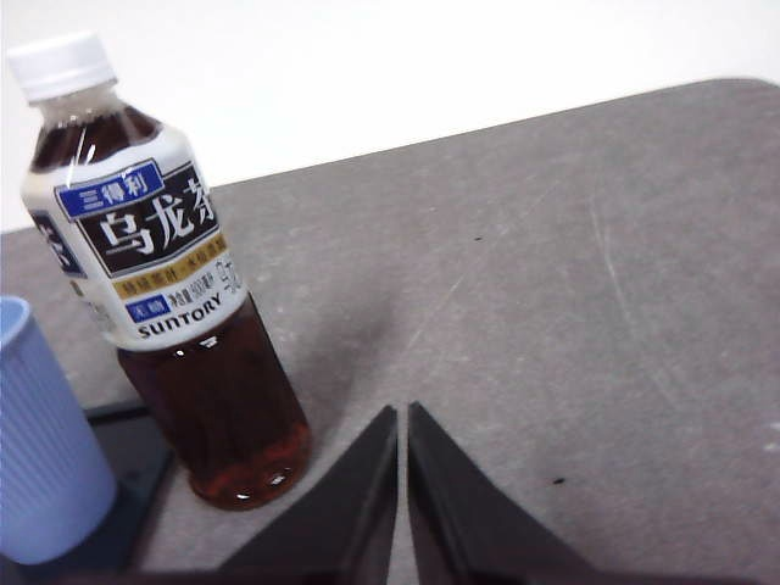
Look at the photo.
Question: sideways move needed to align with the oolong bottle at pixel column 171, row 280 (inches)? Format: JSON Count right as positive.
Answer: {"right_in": -3.4}

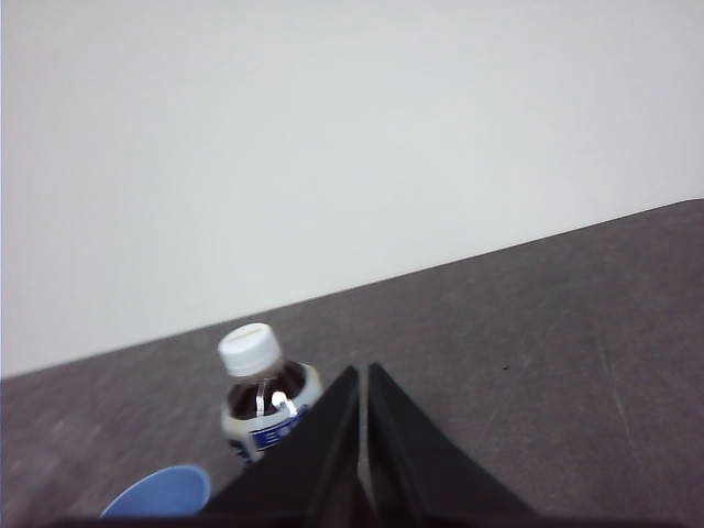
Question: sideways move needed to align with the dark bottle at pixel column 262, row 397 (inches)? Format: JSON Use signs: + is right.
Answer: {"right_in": -2.1}

